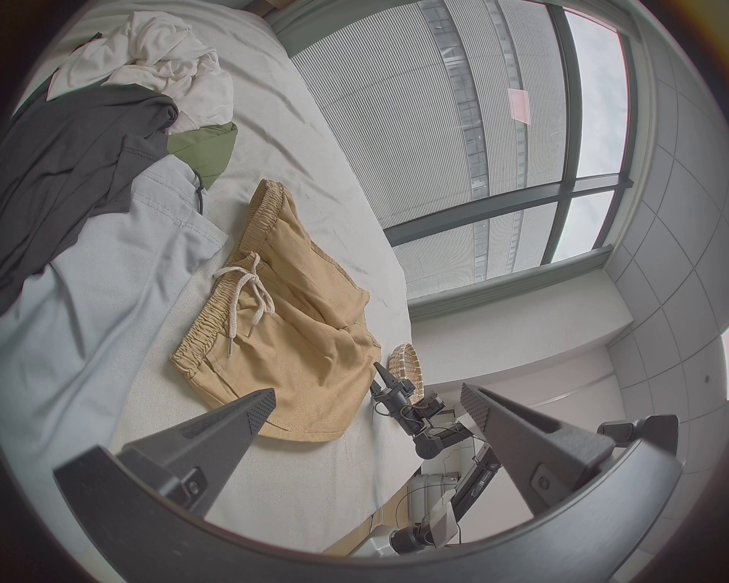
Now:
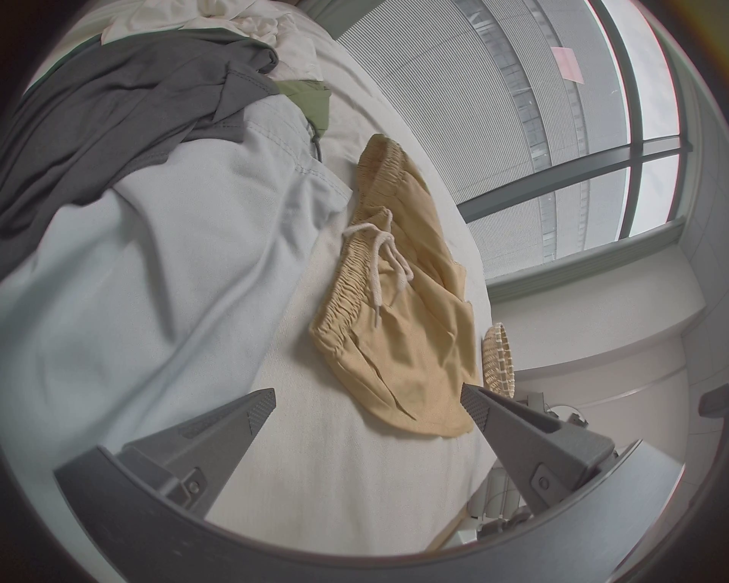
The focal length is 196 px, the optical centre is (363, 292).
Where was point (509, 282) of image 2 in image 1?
[435, 301]
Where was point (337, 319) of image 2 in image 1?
[191, 348]
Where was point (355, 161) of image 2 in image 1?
[248, 200]
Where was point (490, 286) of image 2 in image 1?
[414, 305]
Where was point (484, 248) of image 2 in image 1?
[409, 269]
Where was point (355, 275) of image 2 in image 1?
[216, 312]
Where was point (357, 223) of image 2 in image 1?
[228, 264]
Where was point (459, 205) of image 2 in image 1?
[389, 229]
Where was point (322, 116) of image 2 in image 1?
[218, 161]
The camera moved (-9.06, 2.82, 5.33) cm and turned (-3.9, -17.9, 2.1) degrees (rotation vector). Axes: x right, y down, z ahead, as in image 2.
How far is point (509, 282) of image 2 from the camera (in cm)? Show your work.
In image 1: (435, 301)
Lens distortion: too large to triangulate
Estimated depth ~ 156.1 cm
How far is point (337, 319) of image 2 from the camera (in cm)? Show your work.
In image 1: (191, 348)
Lens distortion: too large to triangulate
Estimated depth ~ 13.9 cm
